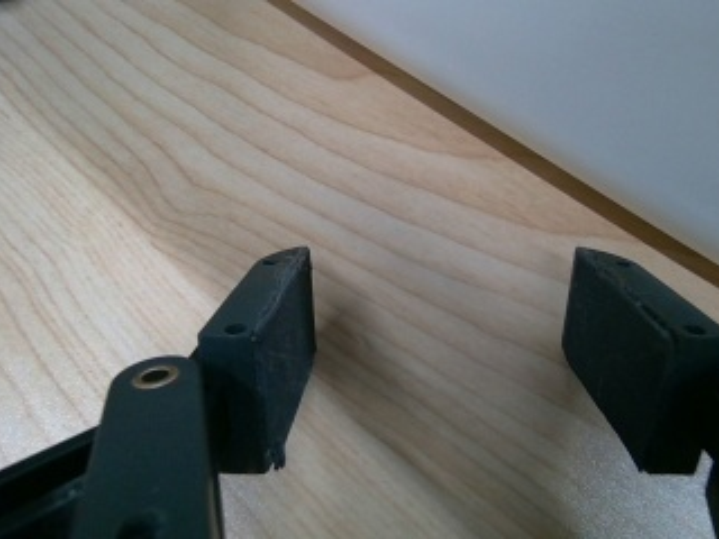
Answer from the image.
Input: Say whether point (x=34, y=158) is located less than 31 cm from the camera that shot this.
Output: Yes
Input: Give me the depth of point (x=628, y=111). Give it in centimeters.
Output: Roughly 9.1 cm.
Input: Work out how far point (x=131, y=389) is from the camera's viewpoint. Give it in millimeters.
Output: About 64 mm.
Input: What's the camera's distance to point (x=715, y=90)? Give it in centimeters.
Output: Around 7.7 cm.
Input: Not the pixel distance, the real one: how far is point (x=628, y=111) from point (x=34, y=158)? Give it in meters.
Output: 0.150 m or so.
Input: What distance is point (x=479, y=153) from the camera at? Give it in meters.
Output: Depth: 0.132 m.
